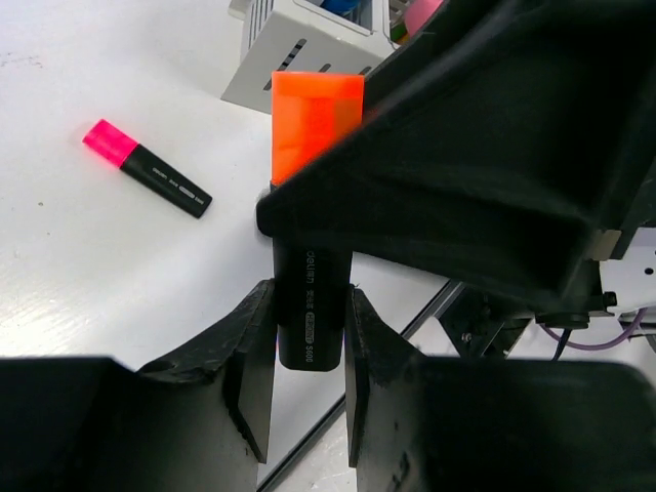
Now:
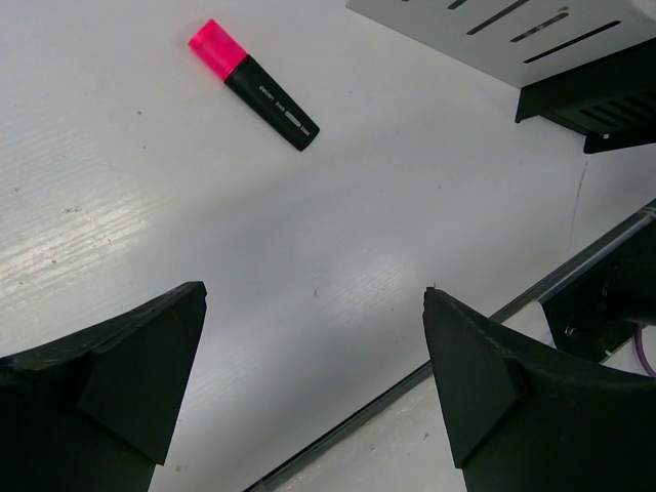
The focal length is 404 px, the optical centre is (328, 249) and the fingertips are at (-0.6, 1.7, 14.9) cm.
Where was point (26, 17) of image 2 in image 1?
out of view
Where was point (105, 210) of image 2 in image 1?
[12, 296]
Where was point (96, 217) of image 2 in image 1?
[5, 303]
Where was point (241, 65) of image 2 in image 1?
[133, 153]
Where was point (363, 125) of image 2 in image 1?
[250, 190]
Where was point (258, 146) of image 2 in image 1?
[159, 219]
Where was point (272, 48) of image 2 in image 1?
[161, 136]
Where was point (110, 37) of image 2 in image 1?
[5, 142]
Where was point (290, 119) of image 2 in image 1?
[184, 192]
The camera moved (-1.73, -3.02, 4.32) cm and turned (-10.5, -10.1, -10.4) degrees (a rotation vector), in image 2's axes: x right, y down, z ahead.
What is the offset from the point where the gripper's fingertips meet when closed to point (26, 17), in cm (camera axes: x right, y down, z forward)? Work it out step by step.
Match in image 1: out of view, so can't triangulate
Estimated depth ≈ 24.2 cm
Right of the camera ≈ -18.3 cm
Down from the camera ≈ -14.0 cm
Offset = (right, down, depth) − fingertips = (-18.3, -14.0, 24.2) − (-0.6, 1.7, 14.9) = (-17.7, -15.7, 9.3) cm
Between the fingers? no
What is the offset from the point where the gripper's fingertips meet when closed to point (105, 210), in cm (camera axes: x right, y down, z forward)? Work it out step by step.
Match in image 1: (12, 296)
Lens distortion: small
Corrected for the turn = (12, 296) rotated by (10.5, 10.1, 10.4) degrees = (115, 175)
Disparity in y = 175 − 210 = -35 px
Pixels from centre = 175 − 249 = -74 px
Depth = (focal length × move down − pixels from centre × move ahead) ÷ disparity = (404 × (-3.02) − (-74) × 4.32) ÷ (-35) = (-1220.08 − (-319.68)) ÷ (-35) = -900.4 ÷ (-35) = 25.7 cm
Right of the camera = (x − centre x) × depth ÷ focal length = (105 − 328) × 25.7 ÷ 404 = -14.2 cm
Down from the camera = (y − centre y) × depth ÷ focal length = (210 − 249) × 25.7 ÷ 404 = -2.5 cm
Offset = (right, down, depth) − fingertips = (-14.2, -2.5, 25.7) − (-0.6, 1.7, 14.9) = (-13.6, -4.2, 10.8) cm
Between the fingers? no
